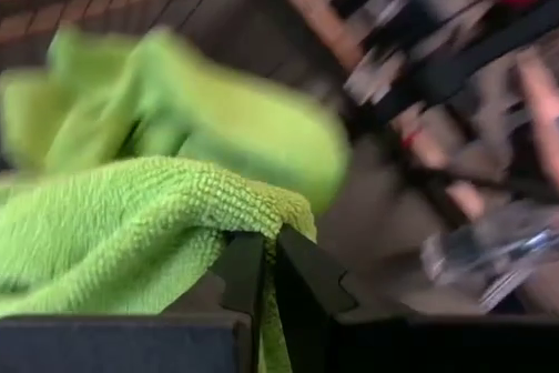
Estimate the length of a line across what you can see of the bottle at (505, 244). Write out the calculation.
Physical size ≈ 8.7 cm
Opposite edges: (493, 211), (516, 270)
Apparent size = √((516 − 493)² + (270 − 211)²) = 63 px
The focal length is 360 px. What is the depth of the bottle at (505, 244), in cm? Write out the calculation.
Depth = focal length × physical size / apparent size = 360 × 8.7 / 63 = 49.7 cm
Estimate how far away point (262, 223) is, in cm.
9.6
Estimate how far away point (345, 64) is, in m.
0.678
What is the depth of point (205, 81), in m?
0.262
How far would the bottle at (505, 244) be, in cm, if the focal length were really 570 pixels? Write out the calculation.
Depth = focal length × physical size / apparent size = 570 × 8.7 / 63 = 78.7 cm
